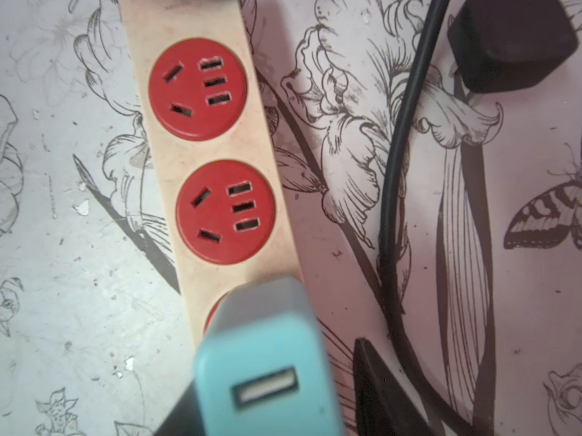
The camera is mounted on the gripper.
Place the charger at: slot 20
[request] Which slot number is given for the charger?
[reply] Slot 20
[request] I'd like to know the vertical offset, gripper frame, from my fingers' line to the teal-and-grey charger cube at pixel (267, 343). In inches, please.
[reply] 1.5 inches up
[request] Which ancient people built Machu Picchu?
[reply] The Inca
[request] In tool terms, how much left/right and up/down until the tool tip points at the cream power strip at pixel (180, 14) (inches)?
[reply] 1.7 inches left / 4.0 inches up
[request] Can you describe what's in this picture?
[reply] A light blue block with a slot is held over a cream power strip with red sockets, beside a black cable and a dark cube on a surface printed with flowers and a butterfly.
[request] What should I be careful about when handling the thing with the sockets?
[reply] Keep it dry
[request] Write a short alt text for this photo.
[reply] A light blue block above a power strip on a floral-patterned surface.
[request] Along the gripper's pointing direction, would the cream power strip at pixel (180, 14) lie beyond a 2 inches advance?
[reply] yes
